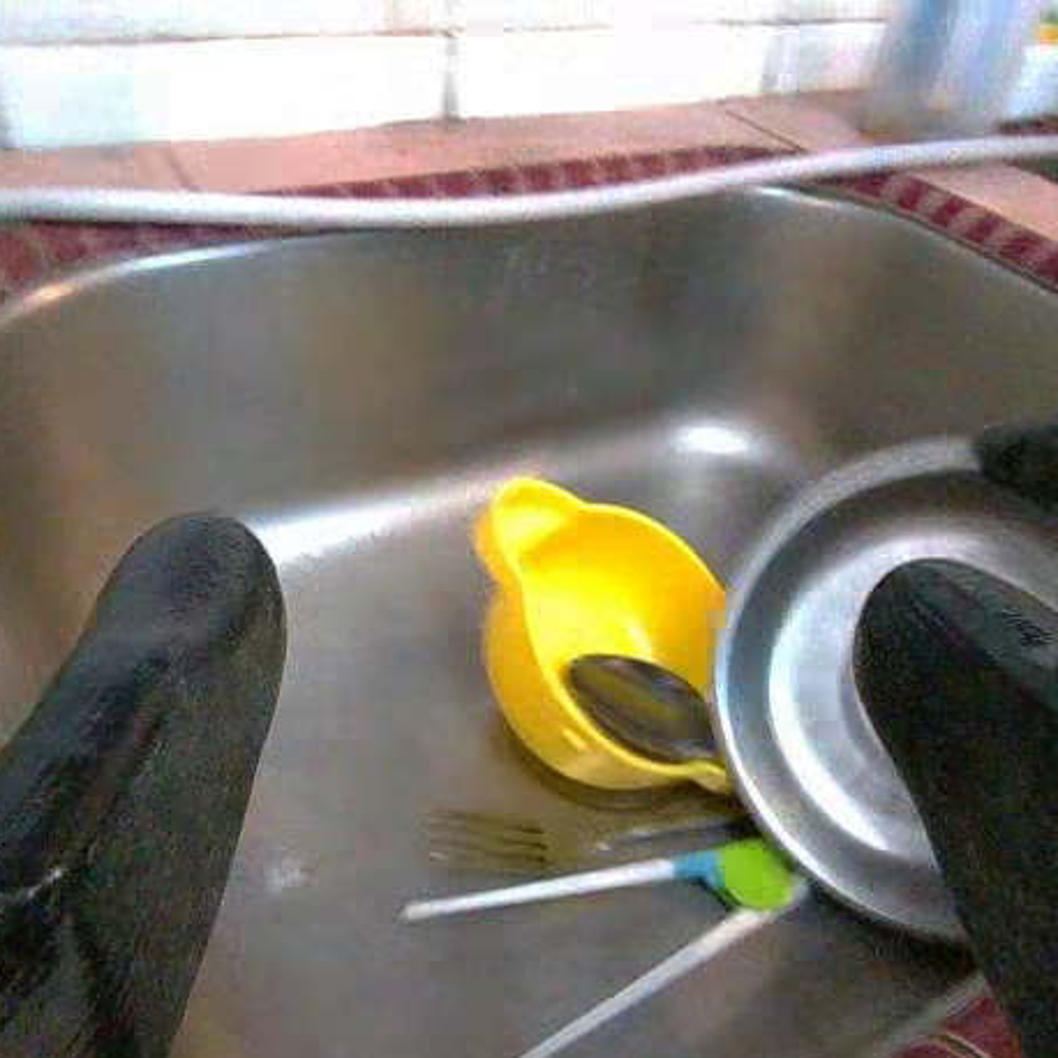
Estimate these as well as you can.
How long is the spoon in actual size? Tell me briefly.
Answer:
63 mm or so.
